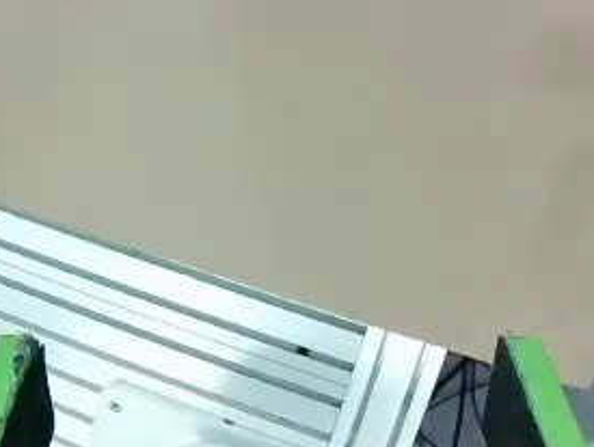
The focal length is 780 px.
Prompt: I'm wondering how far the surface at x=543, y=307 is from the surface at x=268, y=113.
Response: Around 17.6 centimeters

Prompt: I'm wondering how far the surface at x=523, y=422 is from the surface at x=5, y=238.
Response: Around 55.8 centimeters

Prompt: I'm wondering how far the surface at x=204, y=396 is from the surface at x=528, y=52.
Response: Around 36.3 centimeters

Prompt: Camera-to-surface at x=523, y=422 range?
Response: Around 12.3 centimeters

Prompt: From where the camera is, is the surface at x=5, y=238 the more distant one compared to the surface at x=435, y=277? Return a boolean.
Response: True

